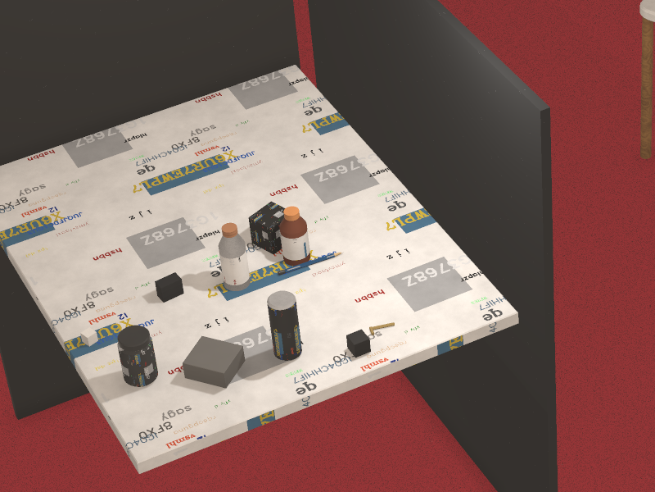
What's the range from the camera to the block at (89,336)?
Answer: 3.97 m
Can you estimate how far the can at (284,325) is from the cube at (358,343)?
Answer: 0.14 m
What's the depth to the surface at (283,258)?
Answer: 4.13 m
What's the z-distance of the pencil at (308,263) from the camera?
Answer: 4.11 m
